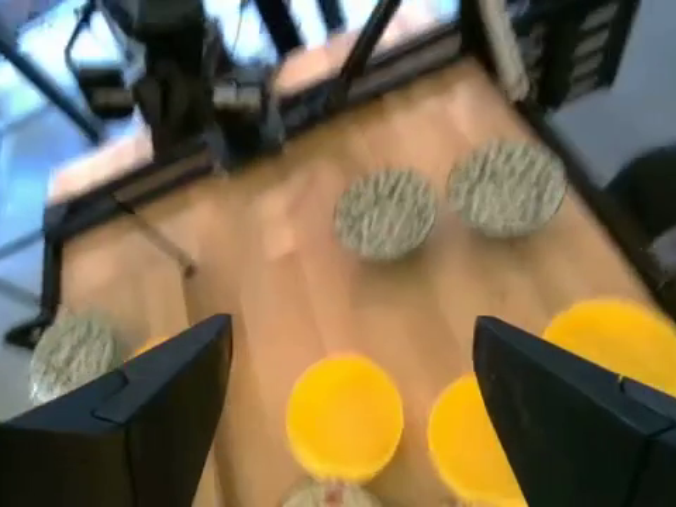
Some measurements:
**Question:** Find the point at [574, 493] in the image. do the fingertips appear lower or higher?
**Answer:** higher

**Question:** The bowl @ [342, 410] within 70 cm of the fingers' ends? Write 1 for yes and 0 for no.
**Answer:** 1

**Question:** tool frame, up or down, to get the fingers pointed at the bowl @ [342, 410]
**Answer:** down

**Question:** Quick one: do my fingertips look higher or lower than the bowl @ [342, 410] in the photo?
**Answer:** higher

